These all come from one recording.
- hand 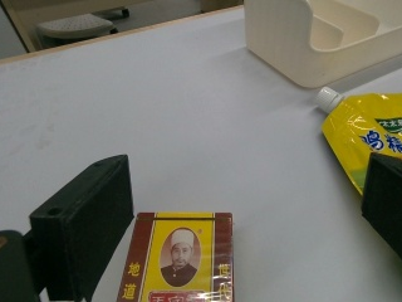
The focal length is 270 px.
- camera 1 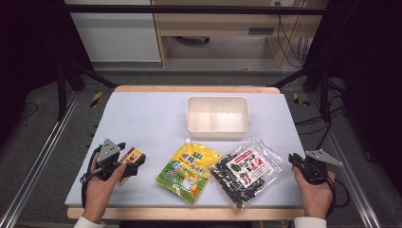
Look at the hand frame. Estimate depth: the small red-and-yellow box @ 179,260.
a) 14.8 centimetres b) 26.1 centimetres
a)
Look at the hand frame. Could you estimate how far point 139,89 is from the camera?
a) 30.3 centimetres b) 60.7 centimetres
a)
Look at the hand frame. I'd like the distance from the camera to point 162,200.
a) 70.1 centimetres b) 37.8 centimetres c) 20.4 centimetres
c)
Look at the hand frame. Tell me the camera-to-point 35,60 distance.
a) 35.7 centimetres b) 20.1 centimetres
a)
